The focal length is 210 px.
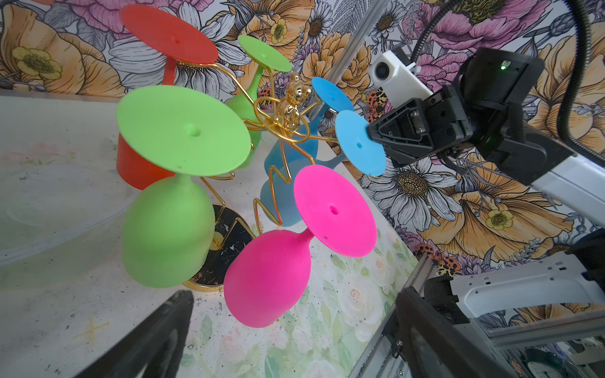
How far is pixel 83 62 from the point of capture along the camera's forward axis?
1.453ft

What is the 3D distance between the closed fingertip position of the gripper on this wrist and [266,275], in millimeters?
116

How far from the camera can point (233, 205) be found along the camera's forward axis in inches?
19.37

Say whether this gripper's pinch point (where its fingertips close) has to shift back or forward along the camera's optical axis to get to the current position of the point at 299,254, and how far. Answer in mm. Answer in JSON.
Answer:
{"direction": "forward", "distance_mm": 104}

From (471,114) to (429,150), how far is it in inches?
4.17

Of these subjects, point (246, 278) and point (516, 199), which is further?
point (516, 199)

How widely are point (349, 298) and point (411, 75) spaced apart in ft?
1.46

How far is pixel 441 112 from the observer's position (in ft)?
0.81

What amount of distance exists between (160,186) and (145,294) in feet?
0.78

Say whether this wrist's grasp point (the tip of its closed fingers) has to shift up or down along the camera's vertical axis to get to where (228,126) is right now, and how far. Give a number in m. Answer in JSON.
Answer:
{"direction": "up", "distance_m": 0.088}

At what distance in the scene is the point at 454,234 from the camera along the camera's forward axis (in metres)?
0.72

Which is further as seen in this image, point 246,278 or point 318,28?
point 318,28

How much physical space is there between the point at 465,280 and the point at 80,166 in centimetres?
75.9

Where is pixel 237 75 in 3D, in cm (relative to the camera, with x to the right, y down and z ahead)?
(-18.2, -31.4, 67.2)

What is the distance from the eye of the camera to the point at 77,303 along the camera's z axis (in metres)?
0.28

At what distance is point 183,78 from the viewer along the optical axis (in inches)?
23.02

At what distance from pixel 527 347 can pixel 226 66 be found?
1.20 metres

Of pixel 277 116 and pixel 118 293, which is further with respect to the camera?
pixel 118 293

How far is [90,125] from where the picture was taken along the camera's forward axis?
43.2 cm

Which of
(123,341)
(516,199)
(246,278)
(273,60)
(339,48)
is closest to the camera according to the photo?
(123,341)

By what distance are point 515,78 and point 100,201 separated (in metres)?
0.62

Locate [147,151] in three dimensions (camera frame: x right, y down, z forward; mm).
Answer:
(-75, -14, 108)

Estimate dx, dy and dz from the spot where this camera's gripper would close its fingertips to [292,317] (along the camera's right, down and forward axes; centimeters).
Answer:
(-0.4, 19.1, 31.2)

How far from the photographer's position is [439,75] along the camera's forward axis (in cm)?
67.9

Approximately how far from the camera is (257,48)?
0.28 m

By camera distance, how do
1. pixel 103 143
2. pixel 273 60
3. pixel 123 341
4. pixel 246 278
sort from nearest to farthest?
1. pixel 123 341
2. pixel 246 278
3. pixel 273 60
4. pixel 103 143

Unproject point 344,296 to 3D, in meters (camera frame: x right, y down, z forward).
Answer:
(0.116, 0.248, 0.494)
